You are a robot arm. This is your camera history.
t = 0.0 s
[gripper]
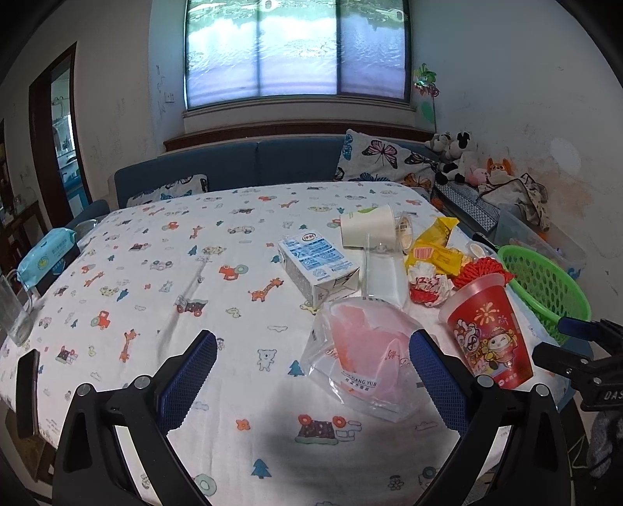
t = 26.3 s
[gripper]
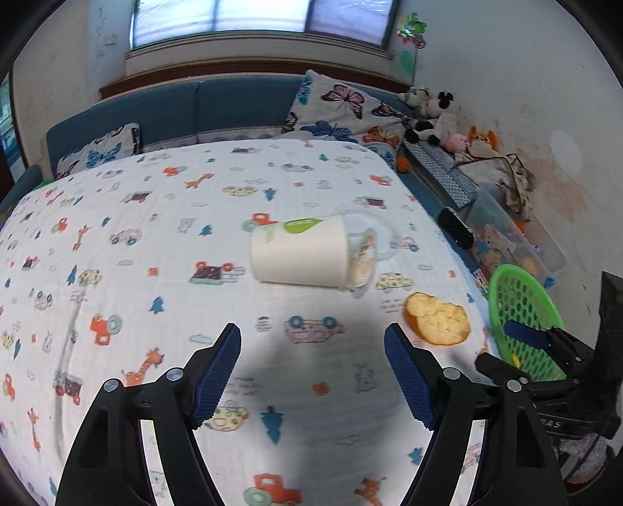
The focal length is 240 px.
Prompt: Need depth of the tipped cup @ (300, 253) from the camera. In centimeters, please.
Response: 19.9

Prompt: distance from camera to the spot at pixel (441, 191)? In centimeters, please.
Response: 94.1

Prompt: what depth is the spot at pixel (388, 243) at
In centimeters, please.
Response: 30.3

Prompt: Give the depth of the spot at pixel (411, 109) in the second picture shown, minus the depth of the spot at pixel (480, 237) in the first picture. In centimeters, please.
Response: 19.3

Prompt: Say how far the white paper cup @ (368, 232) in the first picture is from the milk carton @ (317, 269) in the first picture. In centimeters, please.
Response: 12.1

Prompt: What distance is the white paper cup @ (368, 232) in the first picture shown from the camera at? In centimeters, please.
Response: 35.3

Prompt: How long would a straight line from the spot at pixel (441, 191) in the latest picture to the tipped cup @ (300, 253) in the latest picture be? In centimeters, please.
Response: 101.1

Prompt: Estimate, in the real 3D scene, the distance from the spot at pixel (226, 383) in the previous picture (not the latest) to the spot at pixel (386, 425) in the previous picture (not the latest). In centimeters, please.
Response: 15.5

